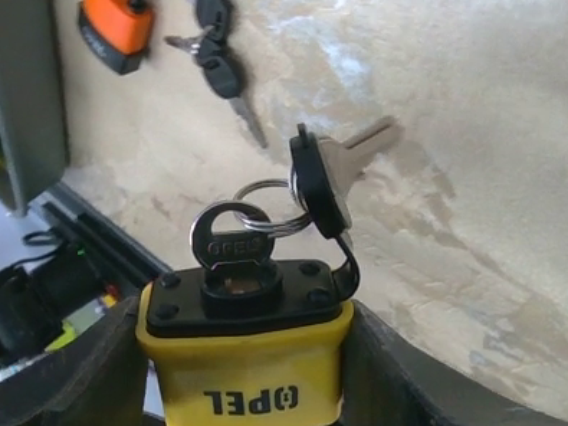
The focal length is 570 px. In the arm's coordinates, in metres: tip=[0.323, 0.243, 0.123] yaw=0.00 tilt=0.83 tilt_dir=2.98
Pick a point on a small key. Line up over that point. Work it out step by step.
Small key: at (225, 74)
Spot straight below the gripper: (470, 148)
Error right in the image ≈ -0.122 m
Error up in the image ≈ -0.013 m (as if seen from straight overhead; perspective puts the point's pixel above the landing spot)
Image right, in the arm's axes = (cos(yaw), sin(yaw)) = (cos(0.00), sin(0.00)) = (1.000, 0.000)
Image up, in the arm's axes = (-sin(yaw), cos(yaw)) = (0.000, 1.000)
Move = error right × image right + error up × image up = -0.122 × (1.000, 0.000) + (-0.013) × (0.000, 1.000) = (-0.122, -0.013) m
Target = tip + move = (0.323, 0.243) + (-0.122, -0.013) = (0.201, 0.230) m
Length of the move = √((-0.122)² + (-0.013)²) = 0.123 m
Lined up before moving (within 0.02 m)? 0.123 ≥ 0.02, so no
